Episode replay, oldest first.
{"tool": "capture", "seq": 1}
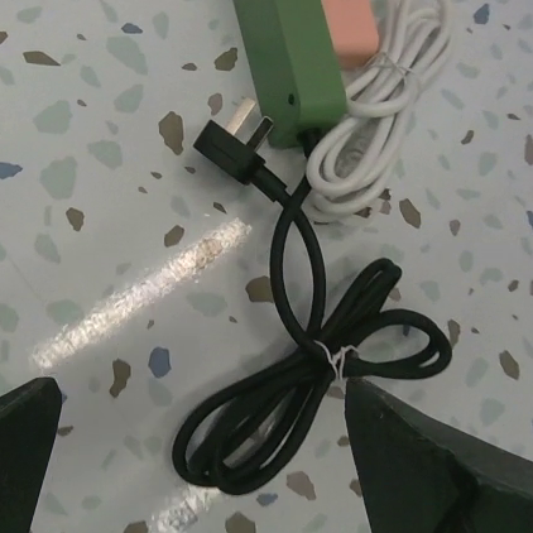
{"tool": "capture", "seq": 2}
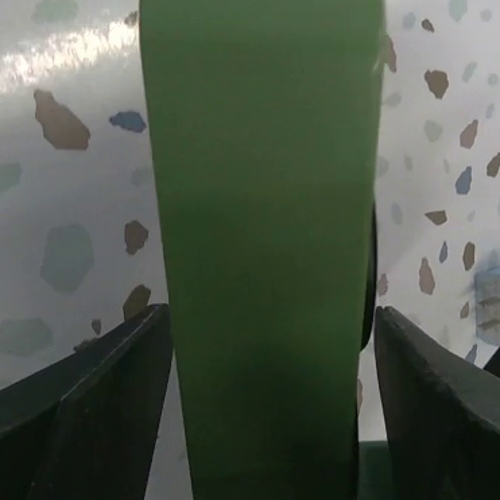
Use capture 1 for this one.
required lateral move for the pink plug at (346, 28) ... right
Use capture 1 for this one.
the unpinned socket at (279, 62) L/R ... right
